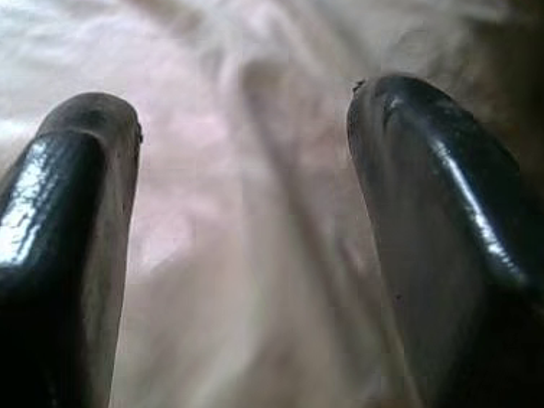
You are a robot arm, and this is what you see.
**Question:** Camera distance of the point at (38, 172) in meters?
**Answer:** 0.065

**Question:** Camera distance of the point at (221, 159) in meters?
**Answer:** 0.231

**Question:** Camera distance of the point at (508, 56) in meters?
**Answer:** 0.293

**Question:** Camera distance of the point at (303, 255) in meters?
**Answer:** 0.189

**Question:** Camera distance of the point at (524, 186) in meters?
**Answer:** 0.067

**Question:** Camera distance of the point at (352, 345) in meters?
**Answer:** 0.172

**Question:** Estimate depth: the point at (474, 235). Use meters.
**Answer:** 0.062

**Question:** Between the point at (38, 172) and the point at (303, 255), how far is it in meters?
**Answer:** 0.131

